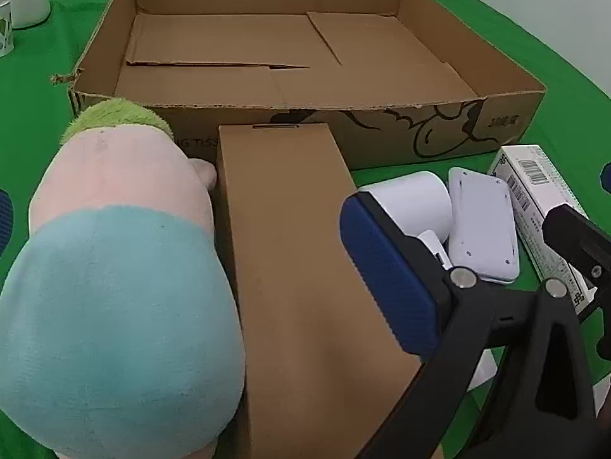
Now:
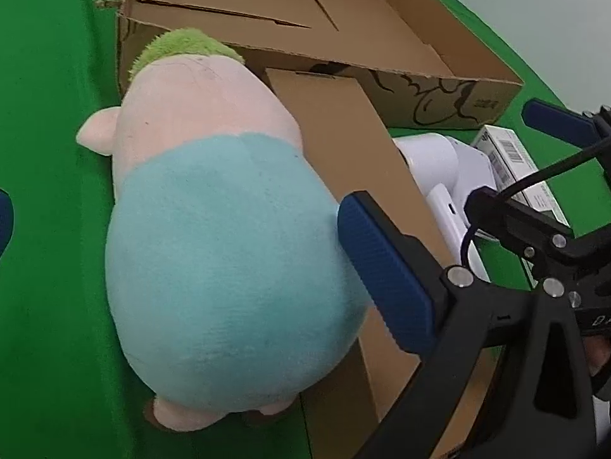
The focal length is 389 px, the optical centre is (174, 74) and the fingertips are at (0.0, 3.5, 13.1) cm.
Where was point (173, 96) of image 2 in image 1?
[64, 170]
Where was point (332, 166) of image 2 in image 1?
[270, 227]
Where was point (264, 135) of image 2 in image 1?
[126, 207]
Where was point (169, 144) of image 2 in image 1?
[46, 220]
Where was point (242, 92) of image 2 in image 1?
[125, 163]
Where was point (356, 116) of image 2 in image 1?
[319, 165]
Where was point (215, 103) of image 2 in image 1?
[91, 178]
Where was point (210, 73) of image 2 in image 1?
[102, 146]
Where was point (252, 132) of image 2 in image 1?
[115, 204]
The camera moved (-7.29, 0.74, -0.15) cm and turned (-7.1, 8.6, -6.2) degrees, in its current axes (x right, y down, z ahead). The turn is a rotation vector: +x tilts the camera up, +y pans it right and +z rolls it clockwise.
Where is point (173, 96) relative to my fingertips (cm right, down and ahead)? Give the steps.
Same point in image 1: (64, 170)
Lens distortion: small
Without the rotation = (64, 170) rotated by (7.1, -8.6, 6.2) degrees = (-7, 108)
Parallax in x = -7 − 173 = -180 px
Pixels from centre = -7 − 174 = -181 px
Depth = (focal length × move right − pixels from centre × move ahead) / parallax = (389 × (-7.29) − (-181) × (-0.15)) / (-180) = (-2835.81 − 27.15) / (-180) = -2862.96 / (-180) = 15.9 cm
Right of the camera = (x − centre x) × depth / focal length = (173 − 174) × 15.9 / 389 = 0.0 cm
Down from the camera = (y − centre y) × depth / focal length = (96 − 74) × 15.9 / 389 = 0.9 cm
From the fingertips = (right, down, depth) − fingertips = (0.0, 0.9, 15.9) − (0.0, 3.5, 13.1) = (0.0, -2.6, 2.8) cm
Between the fingers? no
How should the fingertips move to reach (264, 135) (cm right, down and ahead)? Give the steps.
Same point in image 1: (126, 207)
Lens distortion: small
Without the rotation = (126, 207) rotated by (7.1, -8.6, 6.2) degrees = (56, 149)
Parallax in x = 56 − 264 = -208 px
Pixels from centre = 56 − 174 = -118 px
Depth = (focal length × move right − pixels from centre × move ahead) / parallax = (389 × (-7.29) − (-118) × (-0.15)) / (-208) = (-2835.81 − 17.7) / (-208) = -2853.51 / (-208) = 13.7 cm
Right of the camera = (x − centre x) × depth / focal length = (264 − 174) × 13.7 / 389 = 3.2 cm
Down from the camera = (y − centre y) × depth / focal length = (135 − 74) × 13.7 / 389 = 2.1 cm
From the fingertips = (right, down, depth) − fingertips = (3.2, 2.1, 13.7) − (0.0, 3.5, 13.1) = (3.2, -1.4, 0.6) cm
Between the fingers? maybe
